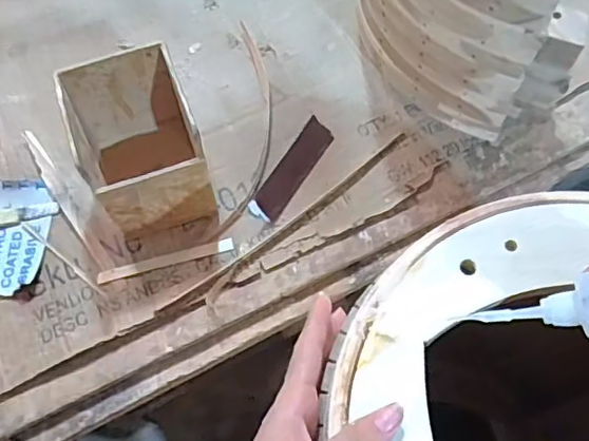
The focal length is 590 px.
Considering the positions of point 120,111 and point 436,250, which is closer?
point 436,250

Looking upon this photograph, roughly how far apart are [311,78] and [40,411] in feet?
1.529

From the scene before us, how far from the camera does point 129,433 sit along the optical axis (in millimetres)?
1205

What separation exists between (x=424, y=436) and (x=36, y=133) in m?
0.555

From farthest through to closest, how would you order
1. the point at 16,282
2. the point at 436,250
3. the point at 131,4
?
1. the point at 131,4
2. the point at 16,282
3. the point at 436,250

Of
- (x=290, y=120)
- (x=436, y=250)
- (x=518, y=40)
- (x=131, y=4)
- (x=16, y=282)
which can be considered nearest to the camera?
(x=436, y=250)

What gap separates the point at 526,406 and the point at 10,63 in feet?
2.537

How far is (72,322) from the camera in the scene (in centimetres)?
58.3

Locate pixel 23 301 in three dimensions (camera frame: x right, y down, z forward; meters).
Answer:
(-0.272, 0.081, 0.596)

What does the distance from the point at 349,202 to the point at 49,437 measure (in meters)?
0.378

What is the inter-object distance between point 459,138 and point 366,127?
0.108 meters

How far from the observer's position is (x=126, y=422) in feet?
3.886

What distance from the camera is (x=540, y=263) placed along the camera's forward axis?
0.360 m

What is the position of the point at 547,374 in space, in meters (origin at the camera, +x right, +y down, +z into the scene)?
(0.317, 0.193, 0.745)

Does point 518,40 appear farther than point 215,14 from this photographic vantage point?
No

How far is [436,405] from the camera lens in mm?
797

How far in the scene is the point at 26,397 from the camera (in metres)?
0.562

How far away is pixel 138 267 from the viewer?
61.1cm

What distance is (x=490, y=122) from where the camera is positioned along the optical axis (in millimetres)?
638

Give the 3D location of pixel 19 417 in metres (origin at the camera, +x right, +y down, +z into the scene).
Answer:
(-0.258, 0.185, 0.557)

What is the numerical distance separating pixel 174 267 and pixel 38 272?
0.456ft

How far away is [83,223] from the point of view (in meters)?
0.630

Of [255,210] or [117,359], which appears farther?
[255,210]
